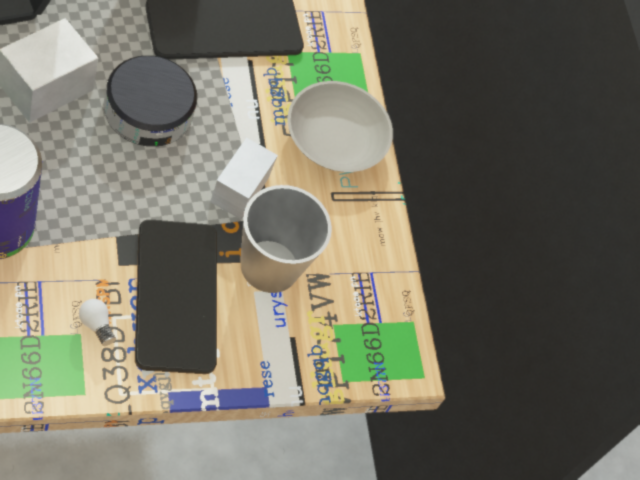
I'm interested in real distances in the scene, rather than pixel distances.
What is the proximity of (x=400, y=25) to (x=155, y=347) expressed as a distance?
0.901m

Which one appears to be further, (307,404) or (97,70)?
(97,70)

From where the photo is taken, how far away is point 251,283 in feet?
4.143

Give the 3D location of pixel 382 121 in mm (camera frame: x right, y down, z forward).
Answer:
(61, -116, 1370)

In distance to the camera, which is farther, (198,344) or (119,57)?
(119,57)

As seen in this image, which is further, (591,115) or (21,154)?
(591,115)

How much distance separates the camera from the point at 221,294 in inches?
49.42

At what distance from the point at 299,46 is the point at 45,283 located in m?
0.366

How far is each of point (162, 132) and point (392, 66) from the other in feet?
2.550

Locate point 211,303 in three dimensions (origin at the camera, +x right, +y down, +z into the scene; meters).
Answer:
(-0.096, 0.056, 1.239)

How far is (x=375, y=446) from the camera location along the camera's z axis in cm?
212.2

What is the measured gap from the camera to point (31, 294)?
3.978 ft

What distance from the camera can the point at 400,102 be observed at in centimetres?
198.2

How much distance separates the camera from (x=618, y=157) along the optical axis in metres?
1.366

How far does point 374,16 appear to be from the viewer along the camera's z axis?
2087mm

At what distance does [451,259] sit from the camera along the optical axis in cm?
180.3

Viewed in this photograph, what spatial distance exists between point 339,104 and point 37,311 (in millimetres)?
370
